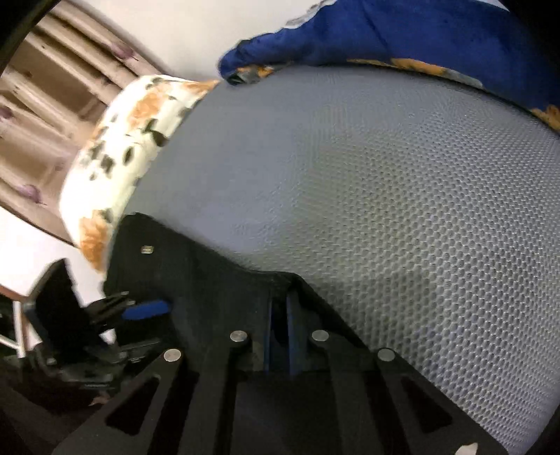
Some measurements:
Any idea how far the white floral pillow at (133, 140) is from the pants at (196, 280) (centimetres)?

49 cm

What's the distance to the spot at (316, 128) from the camera position (centimetres)?

20 cm

Let me check the distance from the spot at (305, 172) to the spot at (316, 128). I need it in centimetres.

6 cm

What's the camera depth reading for the white floral pillow at (133, 140) (centimetres)?

43 cm

Length of the straight line joining the spot at (204, 279) and the spot at (453, 320) (centimetres)?

19 cm

